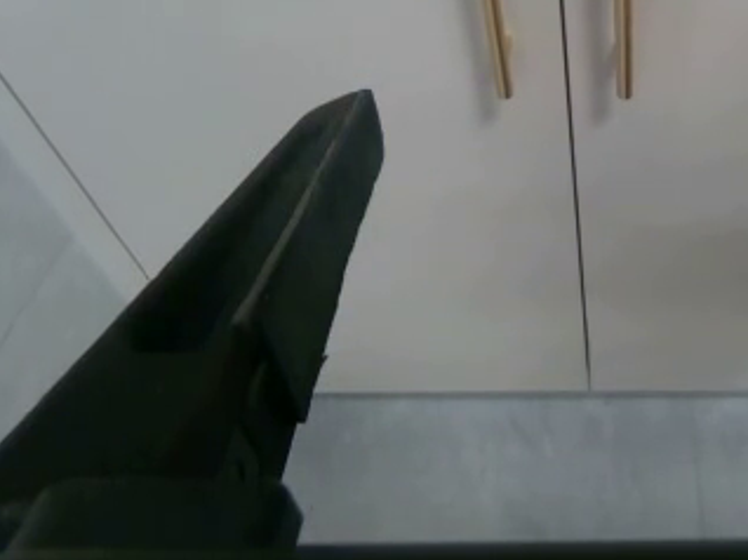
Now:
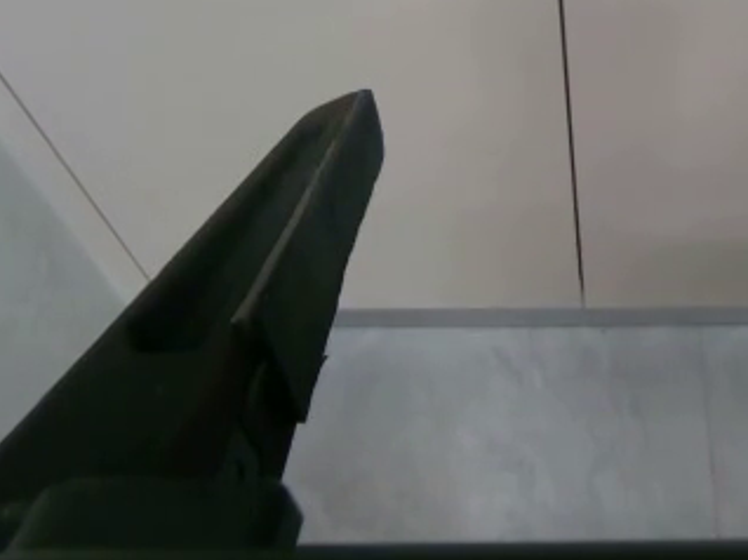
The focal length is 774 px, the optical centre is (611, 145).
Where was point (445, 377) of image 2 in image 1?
[468, 442]
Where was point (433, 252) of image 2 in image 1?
[461, 347]
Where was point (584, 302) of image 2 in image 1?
[590, 384]
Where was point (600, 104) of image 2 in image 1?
[606, 243]
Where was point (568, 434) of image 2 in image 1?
[575, 495]
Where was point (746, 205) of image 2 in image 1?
[730, 314]
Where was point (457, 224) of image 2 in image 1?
[482, 327]
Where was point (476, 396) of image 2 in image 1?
[495, 460]
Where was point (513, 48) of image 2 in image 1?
[534, 204]
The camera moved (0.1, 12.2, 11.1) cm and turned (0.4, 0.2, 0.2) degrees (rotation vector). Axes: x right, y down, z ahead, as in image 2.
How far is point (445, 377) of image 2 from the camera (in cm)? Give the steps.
In image 1: (468, 442)
Lens distortion: small
With the camera's turn undone = (468, 442) rotated by (-0.4, -0.2, -0.2) degrees = (466, 449)
Parallax in y = 449 - 377 = 72 px
Pixels from centre = 449 - 145 = 304 px
Depth = (focal length · move down - pixels from centre · move ahead) / parallax = (774 · 12.2 - 304 · 11.1) / 72 = (9442.8 - 3374.4) / 72 = 6068.4 / 72 = 84.3 cm
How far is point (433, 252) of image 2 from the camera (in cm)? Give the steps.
In image 1: (461, 347)
Lens distortion: small
With the camera's turn undone = (461, 347) rotated by (-0.4, -0.2, -0.2) degrees = (459, 353)
Parallax in y = 353 - 252 = 101 px
Pixels from centre = 353 - 145 = 208 px
Depth = (focal length · move down - pixels from centre · move ahead) / parallax = (774 · 12.2 - 208 · 11.1) / 101 = (9442.8 - 2308.8) / 101 = 7134 / 101 = 70.6 cm
